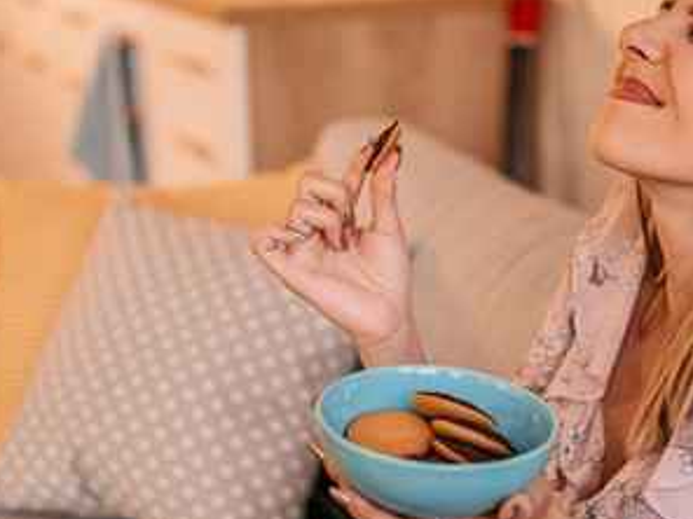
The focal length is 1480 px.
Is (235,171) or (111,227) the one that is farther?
(235,171)

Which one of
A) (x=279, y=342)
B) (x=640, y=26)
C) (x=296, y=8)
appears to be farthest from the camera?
(x=296, y=8)

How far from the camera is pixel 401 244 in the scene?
49.7 inches

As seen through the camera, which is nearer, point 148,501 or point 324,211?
point 324,211

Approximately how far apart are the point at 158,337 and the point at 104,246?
0.62ft

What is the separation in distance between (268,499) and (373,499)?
0.84 meters

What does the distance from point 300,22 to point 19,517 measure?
3.97 ft

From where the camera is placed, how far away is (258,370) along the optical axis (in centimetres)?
178

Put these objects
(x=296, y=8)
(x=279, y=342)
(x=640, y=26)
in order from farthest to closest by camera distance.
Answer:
(x=296, y=8), (x=279, y=342), (x=640, y=26)

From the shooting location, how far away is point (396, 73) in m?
2.87

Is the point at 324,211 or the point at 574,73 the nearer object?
the point at 324,211

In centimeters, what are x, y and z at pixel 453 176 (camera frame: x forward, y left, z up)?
(202, -15, 11)

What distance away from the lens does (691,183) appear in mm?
1144

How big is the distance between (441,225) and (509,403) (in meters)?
0.92

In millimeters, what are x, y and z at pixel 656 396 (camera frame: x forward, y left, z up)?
(1133, -240, -106)

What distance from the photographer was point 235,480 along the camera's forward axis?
1.76m

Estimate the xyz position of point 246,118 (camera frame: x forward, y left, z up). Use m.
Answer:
(2.78, 0.18, 0.26)

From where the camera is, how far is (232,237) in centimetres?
190

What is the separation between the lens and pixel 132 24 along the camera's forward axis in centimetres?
332

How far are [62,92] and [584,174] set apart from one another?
1.61m

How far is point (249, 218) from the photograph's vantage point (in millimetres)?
2064

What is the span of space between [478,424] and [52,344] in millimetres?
1076

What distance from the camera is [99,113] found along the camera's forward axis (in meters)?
3.42
